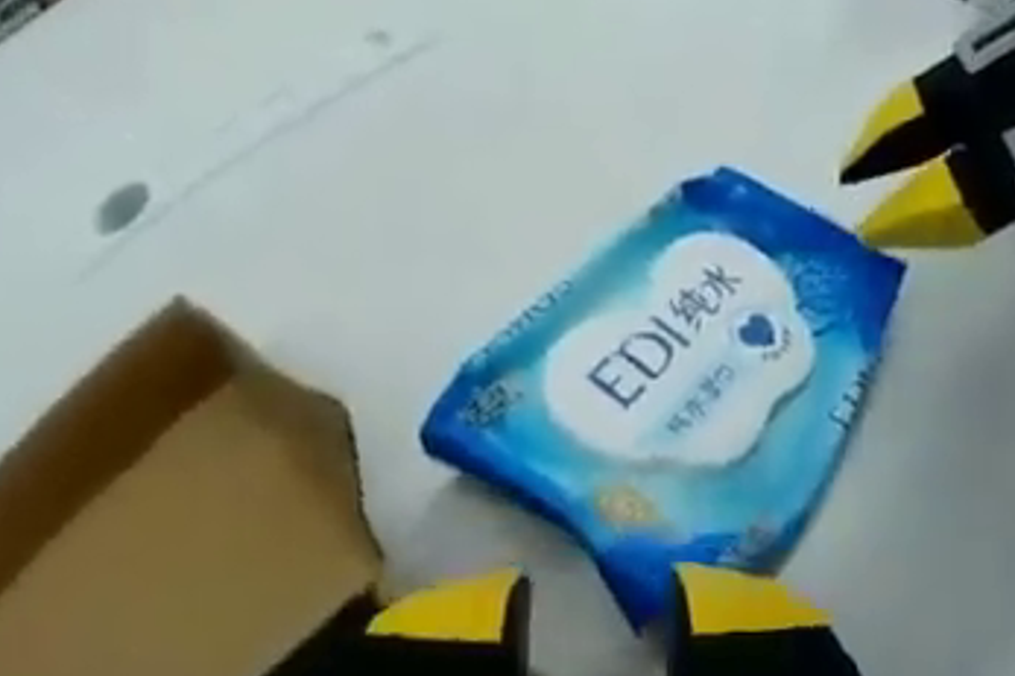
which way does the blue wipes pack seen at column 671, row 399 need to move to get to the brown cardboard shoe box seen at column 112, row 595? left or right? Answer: left
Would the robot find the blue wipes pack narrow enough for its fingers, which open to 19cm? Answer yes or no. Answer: Yes.
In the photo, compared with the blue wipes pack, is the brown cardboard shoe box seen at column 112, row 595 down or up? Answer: down
